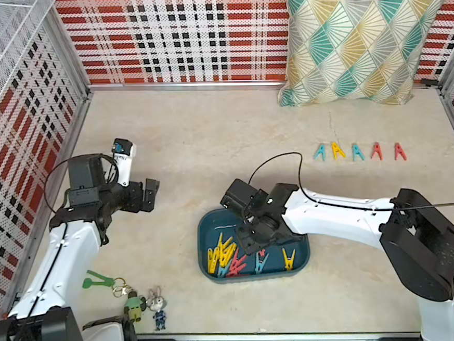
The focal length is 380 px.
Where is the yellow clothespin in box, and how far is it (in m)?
(220, 255), 0.866 m
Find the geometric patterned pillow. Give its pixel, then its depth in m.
(363, 43), 0.956 m
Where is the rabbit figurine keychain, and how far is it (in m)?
(157, 303), 0.798 m
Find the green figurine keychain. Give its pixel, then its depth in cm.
(137, 304), 80.7 cm
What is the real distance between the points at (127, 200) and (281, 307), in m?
0.399
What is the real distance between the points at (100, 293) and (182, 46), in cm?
71.6
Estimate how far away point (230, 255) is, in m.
0.872
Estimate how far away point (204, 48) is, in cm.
119.1
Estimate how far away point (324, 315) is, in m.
0.808
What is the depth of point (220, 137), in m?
1.109
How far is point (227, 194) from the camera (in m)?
0.722
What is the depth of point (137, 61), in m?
1.235
